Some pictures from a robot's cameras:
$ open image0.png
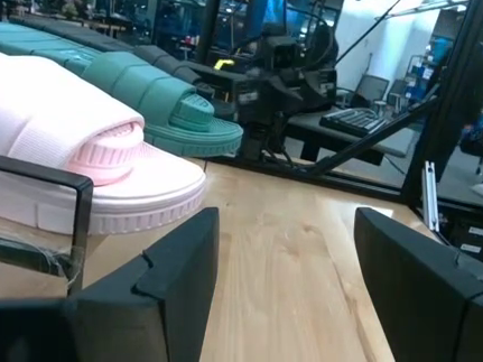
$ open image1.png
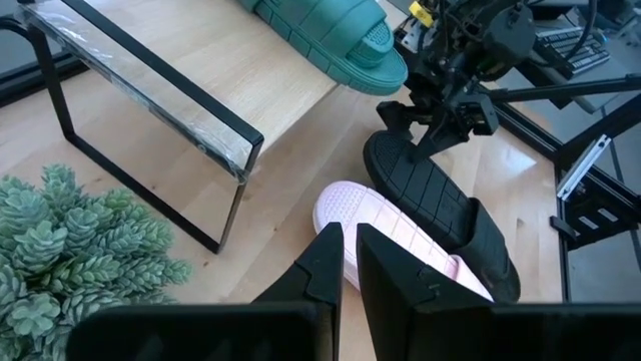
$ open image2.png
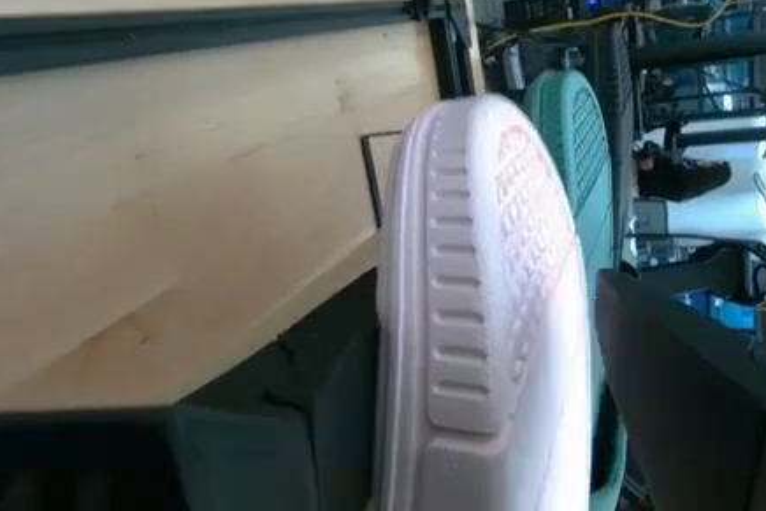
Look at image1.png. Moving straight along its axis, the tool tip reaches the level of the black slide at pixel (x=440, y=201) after 28 centimeters.
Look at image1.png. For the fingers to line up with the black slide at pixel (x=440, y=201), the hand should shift 14 centimeters to the right.
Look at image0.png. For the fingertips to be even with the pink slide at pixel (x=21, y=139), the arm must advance 5 centimeters.
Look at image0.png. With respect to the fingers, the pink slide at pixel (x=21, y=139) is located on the left.
